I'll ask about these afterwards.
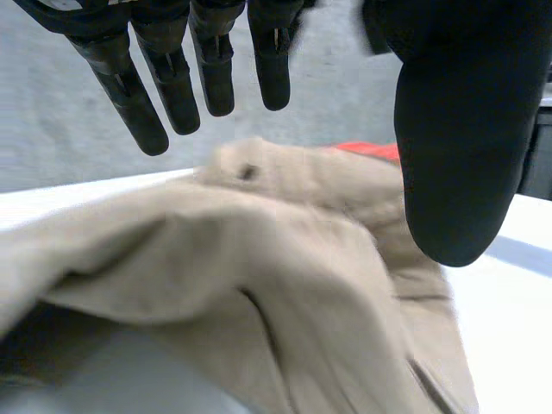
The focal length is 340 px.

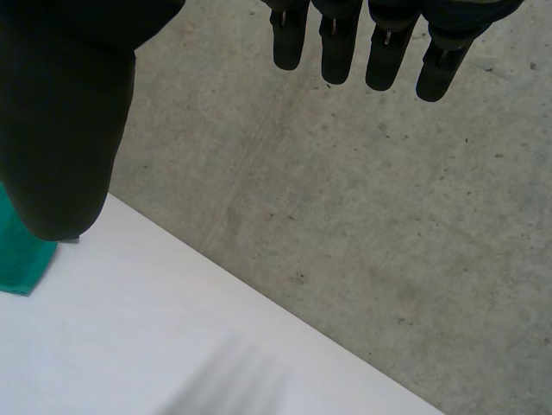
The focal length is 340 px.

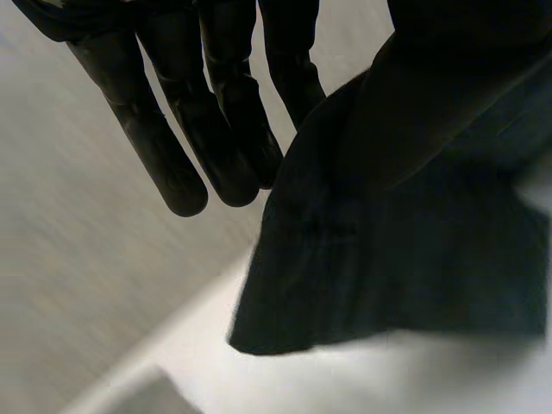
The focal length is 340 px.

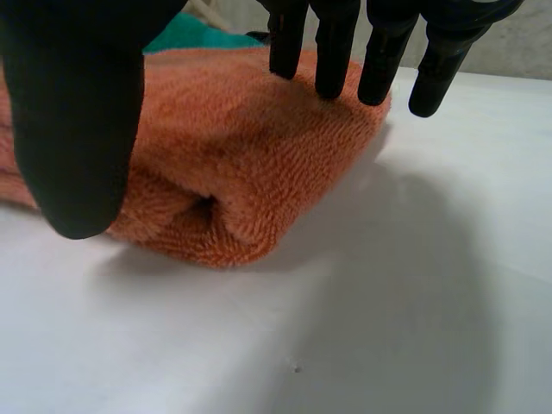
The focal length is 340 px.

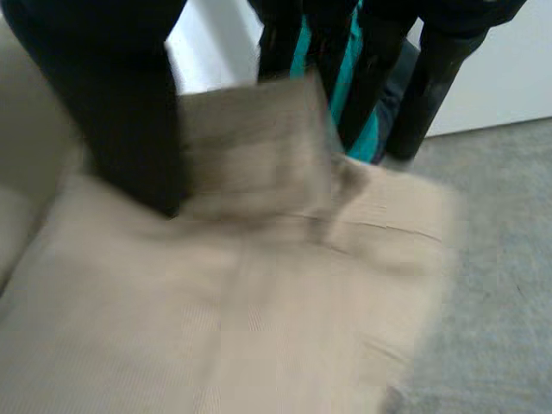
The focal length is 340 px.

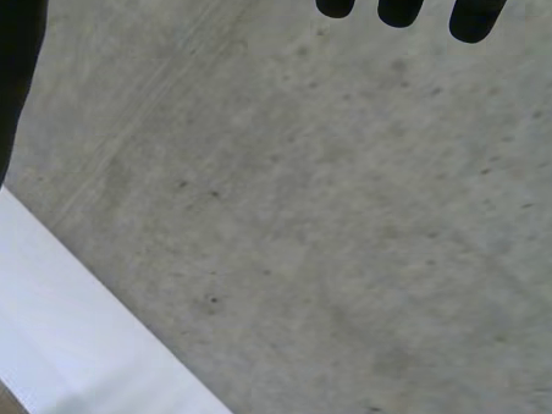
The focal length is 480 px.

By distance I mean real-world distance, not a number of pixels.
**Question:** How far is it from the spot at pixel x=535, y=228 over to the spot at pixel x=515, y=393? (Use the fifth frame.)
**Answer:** 29.6 centimeters

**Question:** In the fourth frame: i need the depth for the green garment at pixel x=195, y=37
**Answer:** 40.2 centimeters

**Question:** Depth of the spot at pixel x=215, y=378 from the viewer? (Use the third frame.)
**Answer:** 37.8 centimeters

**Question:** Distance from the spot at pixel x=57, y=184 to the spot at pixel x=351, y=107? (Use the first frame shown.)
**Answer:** 80.2 centimeters

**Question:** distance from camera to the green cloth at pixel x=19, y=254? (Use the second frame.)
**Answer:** 41.5 centimeters

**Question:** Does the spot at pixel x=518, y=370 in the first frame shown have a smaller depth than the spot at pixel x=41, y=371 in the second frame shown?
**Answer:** yes

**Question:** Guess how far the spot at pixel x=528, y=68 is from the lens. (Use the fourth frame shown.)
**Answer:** 51.0 centimeters

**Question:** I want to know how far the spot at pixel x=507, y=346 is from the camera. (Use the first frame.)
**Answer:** 23.8 centimeters

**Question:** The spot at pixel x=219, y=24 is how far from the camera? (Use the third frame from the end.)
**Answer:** 53.2 centimeters

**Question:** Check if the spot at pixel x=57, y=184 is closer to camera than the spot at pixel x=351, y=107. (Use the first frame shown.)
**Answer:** yes

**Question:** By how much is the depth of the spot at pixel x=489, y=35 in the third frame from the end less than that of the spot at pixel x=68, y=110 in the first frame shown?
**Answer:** 9.4 centimeters

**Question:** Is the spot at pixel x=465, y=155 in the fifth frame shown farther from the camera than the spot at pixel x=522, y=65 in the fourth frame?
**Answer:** yes

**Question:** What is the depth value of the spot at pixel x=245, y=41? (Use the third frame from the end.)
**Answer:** 43.0 centimeters

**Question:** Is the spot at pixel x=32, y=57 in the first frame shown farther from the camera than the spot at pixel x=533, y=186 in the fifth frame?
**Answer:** no

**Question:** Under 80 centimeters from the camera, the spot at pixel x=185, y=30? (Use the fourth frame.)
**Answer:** yes

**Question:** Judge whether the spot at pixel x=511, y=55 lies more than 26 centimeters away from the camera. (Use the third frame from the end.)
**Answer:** yes

